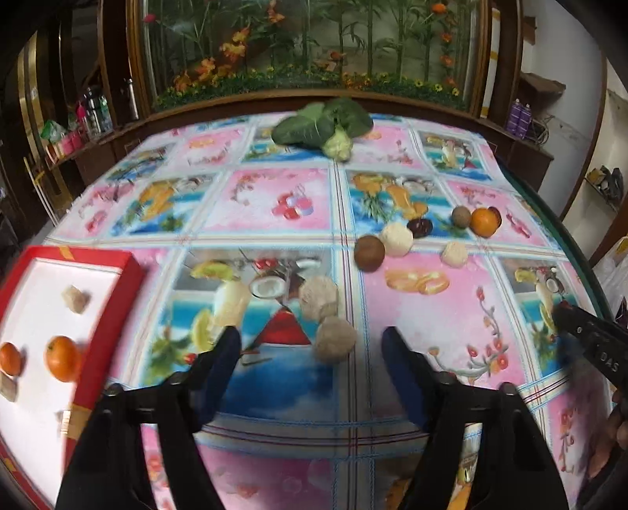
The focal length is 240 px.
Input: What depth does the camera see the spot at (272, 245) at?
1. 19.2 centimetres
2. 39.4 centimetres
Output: 1
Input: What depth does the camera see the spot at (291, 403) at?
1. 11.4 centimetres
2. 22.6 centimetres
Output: 1
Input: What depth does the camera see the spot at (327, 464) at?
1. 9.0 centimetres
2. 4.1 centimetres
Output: 1
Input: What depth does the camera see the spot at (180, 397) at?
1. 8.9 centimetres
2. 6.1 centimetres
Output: 2
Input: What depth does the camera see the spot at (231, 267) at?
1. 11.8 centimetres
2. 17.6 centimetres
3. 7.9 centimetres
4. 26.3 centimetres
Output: 2
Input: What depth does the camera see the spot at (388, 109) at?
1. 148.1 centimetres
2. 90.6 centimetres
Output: 2
